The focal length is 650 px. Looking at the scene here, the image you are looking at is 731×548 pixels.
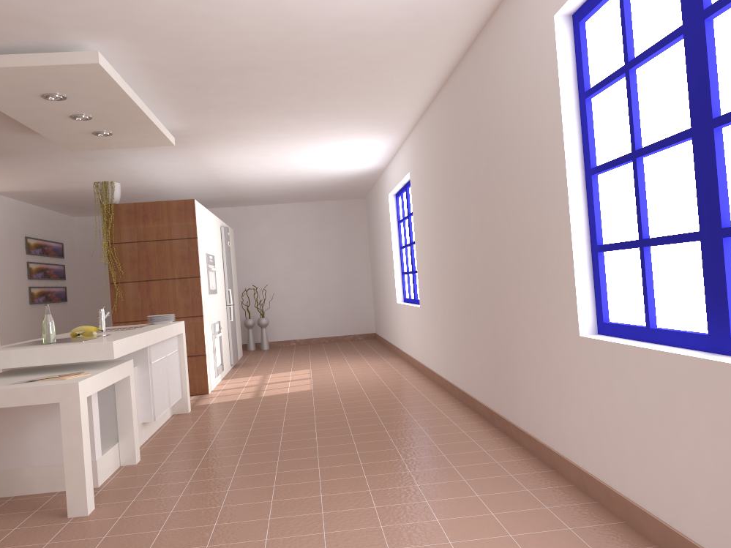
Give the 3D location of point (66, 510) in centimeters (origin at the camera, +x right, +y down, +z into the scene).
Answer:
(-149, 118, 324)

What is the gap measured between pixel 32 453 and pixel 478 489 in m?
2.41

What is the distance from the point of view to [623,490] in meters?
2.57

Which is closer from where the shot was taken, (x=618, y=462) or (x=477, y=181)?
(x=618, y=462)

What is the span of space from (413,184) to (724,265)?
4836 mm

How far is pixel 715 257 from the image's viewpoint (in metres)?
2.03

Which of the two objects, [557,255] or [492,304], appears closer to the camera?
[557,255]

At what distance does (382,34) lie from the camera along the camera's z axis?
3.90m

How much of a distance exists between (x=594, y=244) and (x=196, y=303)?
4671mm

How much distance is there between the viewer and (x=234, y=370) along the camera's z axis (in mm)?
8427

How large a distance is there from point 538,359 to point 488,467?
2.05 ft

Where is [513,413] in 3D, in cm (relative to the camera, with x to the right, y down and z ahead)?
(89, 84, 392)

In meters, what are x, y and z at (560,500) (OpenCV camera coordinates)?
(0.86, 0.99, 2.85)

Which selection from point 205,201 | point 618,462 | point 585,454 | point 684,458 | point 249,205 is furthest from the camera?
point 249,205

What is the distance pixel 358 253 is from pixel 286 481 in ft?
27.0

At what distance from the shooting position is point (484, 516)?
2731 mm

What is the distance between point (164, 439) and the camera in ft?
15.3

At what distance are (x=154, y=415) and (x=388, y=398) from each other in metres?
1.98

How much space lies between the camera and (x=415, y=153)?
6.45 m

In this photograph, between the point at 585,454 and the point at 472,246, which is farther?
the point at 472,246

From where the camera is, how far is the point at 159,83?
4.49 metres

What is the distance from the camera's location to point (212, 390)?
6858 millimetres

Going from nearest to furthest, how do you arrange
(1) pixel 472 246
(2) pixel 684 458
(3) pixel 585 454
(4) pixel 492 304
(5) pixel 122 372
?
(2) pixel 684 458
(3) pixel 585 454
(5) pixel 122 372
(4) pixel 492 304
(1) pixel 472 246
